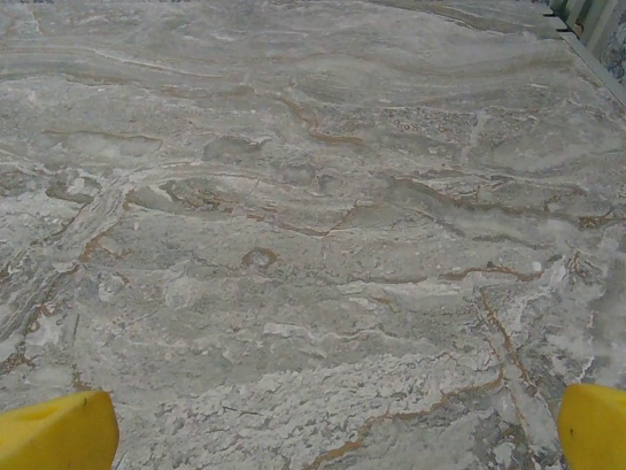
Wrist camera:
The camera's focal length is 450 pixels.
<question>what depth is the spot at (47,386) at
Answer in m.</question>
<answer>approx. 0.162 m</answer>
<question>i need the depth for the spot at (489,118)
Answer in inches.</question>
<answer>approx. 10.6 in</answer>
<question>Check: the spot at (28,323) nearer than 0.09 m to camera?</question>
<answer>no</answer>
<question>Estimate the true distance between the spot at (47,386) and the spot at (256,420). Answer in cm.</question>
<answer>approx. 7.6 cm</answer>
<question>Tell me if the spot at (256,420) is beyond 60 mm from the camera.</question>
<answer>yes</answer>
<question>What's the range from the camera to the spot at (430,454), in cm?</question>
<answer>approx. 14.6 cm</answer>
